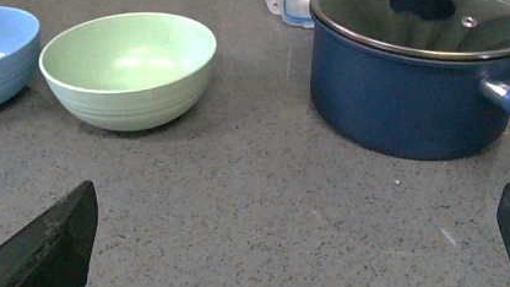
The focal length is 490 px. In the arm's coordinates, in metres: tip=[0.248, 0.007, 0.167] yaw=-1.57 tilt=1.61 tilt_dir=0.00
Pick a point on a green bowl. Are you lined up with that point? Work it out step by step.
Green bowl: pixel (126, 72)
Where the gripper would land, going straight down: below the picture
Error right in the picture ≈ -0.120 m
Error up in the picture ≈ 0.311 m
Picture right, in the arm's axes = (cos(yaw), sin(yaw)) = (cos(-1.57), sin(-1.57)) = (0.001, -1.000)
Picture up, in the arm's axes = (-sin(yaw), cos(yaw)) = (1.000, 0.001)
Move = error right × picture right + error up × picture up = -0.120 × (0.001, -1.000) + 0.311 × (1.000, 0.001) = (0.311, 0.120) m
Goal = tip + move = (0.248, 0.007) + (0.311, 0.120) = (0.559, 0.127) m
Distance to move = √(0.311² + 0.120²) = 0.333 m
Lined up (within 0.02 m)? 0.333 ≥ 0.02, so no
